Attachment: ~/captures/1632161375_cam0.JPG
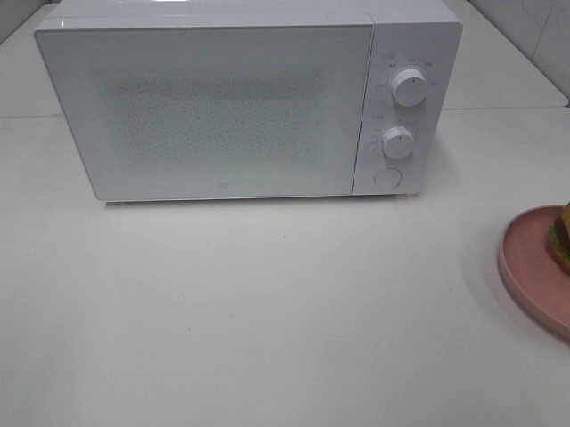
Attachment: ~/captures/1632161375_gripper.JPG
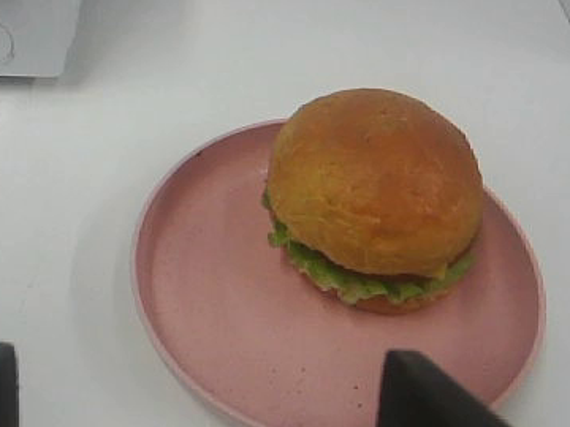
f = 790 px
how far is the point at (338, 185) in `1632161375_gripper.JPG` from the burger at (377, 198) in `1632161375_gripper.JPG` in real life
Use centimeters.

Around 1.8 cm.

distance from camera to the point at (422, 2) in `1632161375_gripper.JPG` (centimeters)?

59.0 cm or so.

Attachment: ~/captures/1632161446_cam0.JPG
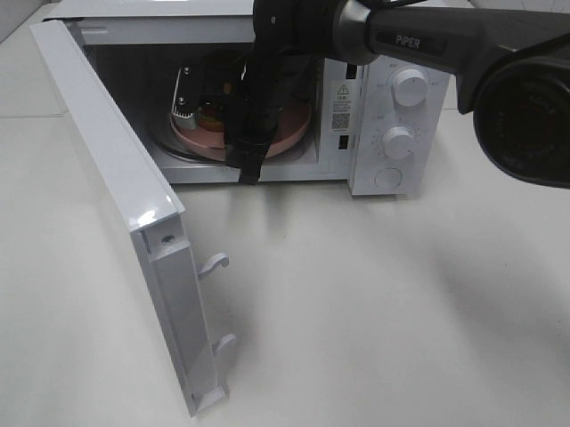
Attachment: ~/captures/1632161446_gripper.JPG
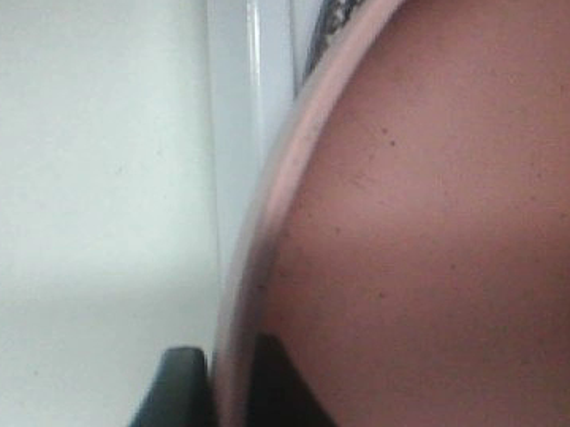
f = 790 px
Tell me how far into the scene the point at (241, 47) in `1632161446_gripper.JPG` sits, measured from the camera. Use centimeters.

Roughly 14.6 cm.

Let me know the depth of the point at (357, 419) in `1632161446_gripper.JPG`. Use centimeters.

Its depth is about 13.7 cm.

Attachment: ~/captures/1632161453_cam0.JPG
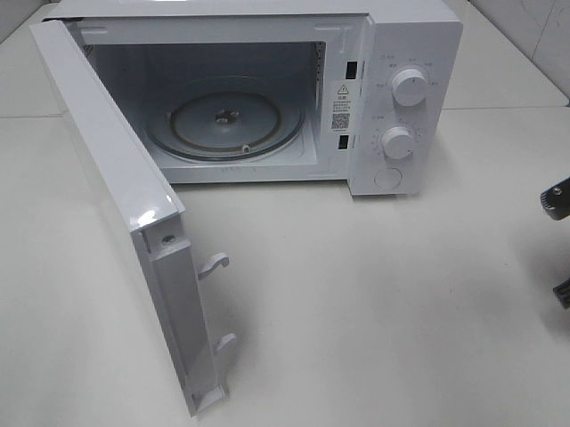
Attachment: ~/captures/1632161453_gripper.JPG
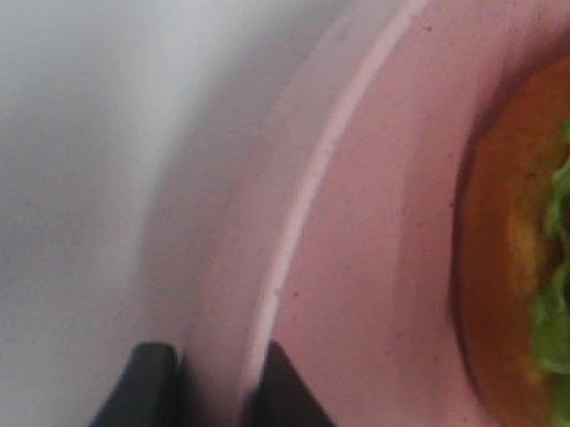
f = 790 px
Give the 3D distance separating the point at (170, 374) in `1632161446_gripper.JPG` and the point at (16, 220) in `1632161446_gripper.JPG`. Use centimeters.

Estimated: 8.4 cm.

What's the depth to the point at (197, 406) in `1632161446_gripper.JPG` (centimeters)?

It's roughly 9.5 cm from the lens.

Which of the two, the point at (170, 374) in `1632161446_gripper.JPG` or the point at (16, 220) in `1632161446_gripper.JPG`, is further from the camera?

The point at (16, 220) in `1632161446_gripper.JPG`, it's more distant.

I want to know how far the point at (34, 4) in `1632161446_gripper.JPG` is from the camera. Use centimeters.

Close to 17.3 cm.

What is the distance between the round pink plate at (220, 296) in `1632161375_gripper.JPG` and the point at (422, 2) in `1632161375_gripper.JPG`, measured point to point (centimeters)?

They're about 30.1 cm apart.

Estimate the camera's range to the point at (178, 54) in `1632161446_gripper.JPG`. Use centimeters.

18.3 cm.

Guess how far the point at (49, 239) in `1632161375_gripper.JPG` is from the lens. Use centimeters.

Depth: 43.9 cm.

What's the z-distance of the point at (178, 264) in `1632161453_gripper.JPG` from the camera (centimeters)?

That's 17.7 cm.

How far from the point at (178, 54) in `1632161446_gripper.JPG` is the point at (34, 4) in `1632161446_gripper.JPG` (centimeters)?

I'd say 3.4 cm.

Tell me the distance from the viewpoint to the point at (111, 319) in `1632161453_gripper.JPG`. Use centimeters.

Approximately 16.6 cm.

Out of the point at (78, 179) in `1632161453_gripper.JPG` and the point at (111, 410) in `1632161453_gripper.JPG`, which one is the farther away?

The point at (78, 179) in `1632161453_gripper.JPG` is deeper.

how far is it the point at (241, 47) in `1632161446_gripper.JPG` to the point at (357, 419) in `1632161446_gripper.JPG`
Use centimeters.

They're about 6.9 cm apart.

